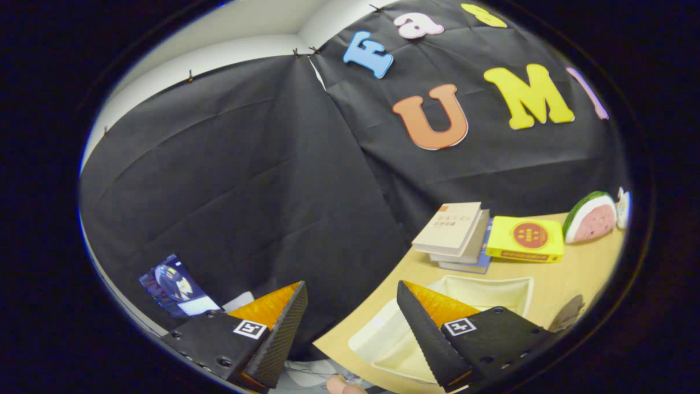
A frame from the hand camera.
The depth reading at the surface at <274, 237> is 778 mm.
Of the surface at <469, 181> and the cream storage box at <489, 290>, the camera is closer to the cream storage box at <489, 290>.
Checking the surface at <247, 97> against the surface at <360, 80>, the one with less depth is the surface at <247, 97>.
